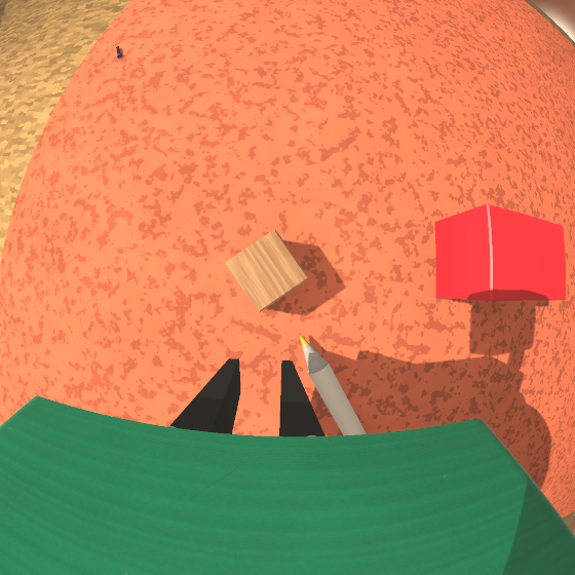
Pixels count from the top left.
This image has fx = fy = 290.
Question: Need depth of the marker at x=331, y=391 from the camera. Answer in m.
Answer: The marker at x=331, y=391 has a depth from the camera of 0.168 metres.

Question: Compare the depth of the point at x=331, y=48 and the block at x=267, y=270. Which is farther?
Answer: Looking at the point at x=331, y=48 and the block at x=267, y=270, the one further back is the point at x=331, y=48.

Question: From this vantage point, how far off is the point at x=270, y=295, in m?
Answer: The depth of the point at x=270, y=295 is 0.147 metres.

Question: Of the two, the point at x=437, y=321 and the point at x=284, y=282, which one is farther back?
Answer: For the point at x=437, y=321 versus the point at x=284, y=282, the deeper object is the point at x=437, y=321.

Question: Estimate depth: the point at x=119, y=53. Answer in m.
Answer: Along the camera's viewing axis, the point at x=119, y=53 is 0.160 metres out.

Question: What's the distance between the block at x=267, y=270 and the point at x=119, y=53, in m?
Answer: The distance separating the block at x=267, y=270 and the point at x=119, y=53 is roughly 0.235 metres.

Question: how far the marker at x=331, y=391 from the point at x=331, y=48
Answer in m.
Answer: A string stretched from the marker at x=331, y=391 to the point at x=331, y=48 would measure 0.266 metres.

